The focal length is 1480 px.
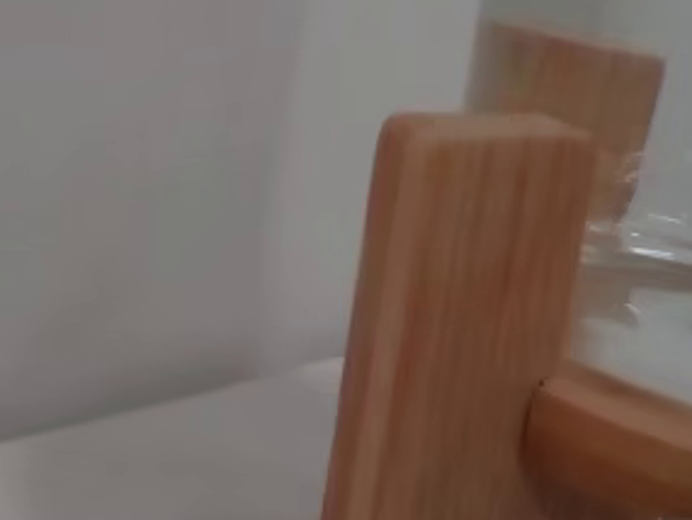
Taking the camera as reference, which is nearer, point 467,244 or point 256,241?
point 467,244

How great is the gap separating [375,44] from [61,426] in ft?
0.507

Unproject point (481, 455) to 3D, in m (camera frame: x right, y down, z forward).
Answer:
(0.021, 0.031, 0.233)

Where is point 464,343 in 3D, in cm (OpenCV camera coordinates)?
(1.8, 1.3, 22.2)

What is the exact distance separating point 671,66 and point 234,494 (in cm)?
21.0

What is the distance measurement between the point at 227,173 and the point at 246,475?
92 mm

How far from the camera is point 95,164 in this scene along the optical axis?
413 millimetres

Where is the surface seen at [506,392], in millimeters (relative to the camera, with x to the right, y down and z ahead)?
(25, 21, 232)

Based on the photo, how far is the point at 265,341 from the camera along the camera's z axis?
485 millimetres

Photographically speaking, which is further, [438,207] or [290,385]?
[290,385]

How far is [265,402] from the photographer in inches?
18.29

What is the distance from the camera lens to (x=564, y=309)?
0.235 meters

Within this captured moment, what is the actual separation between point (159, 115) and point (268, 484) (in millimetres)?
109

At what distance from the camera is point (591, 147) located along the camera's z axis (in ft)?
0.752

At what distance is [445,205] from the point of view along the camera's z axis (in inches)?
8.30

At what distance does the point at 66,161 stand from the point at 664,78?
21.1 cm

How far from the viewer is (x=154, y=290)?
0.444 m

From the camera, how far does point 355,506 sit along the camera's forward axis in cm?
22.2

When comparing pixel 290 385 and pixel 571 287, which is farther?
pixel 290 385

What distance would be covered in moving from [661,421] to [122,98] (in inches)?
8.89

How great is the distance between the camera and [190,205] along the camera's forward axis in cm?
44.3
